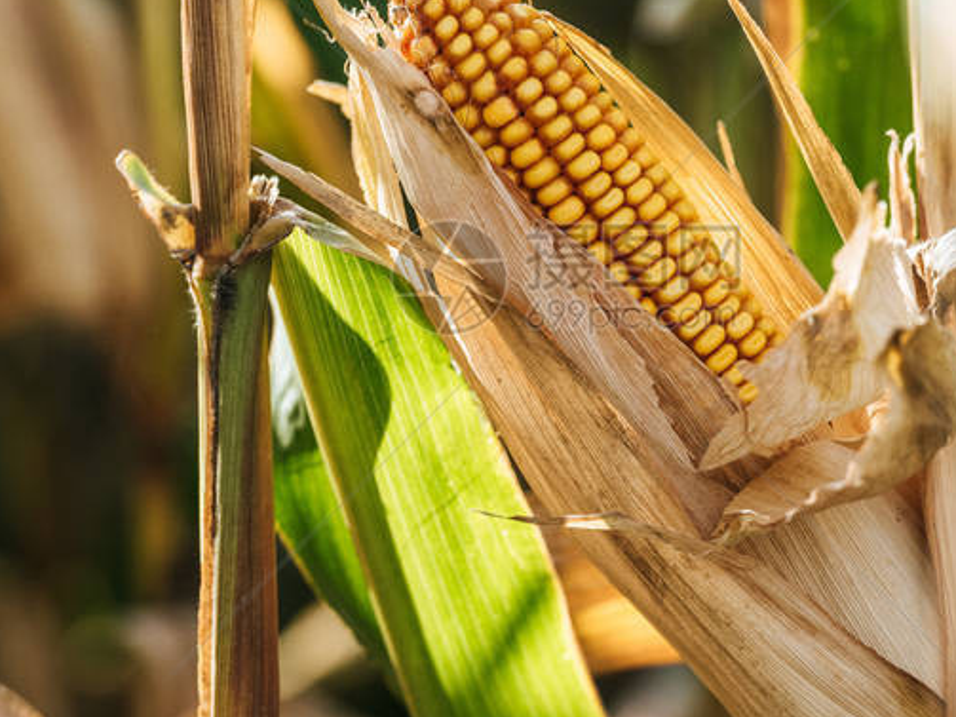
Q1. depth of the green leaf @ (493, 693)
No need to be exact.
A1. The depth is 20 inches.

Q2. Checking: how far is the corn cob from my camera right now? No need to be exact.
A2. 19 inches.

Q3. From the camera, how far is the dried brown leaf @ (856, 373)? No need to be exact.
A3. It's about 18 inches away.

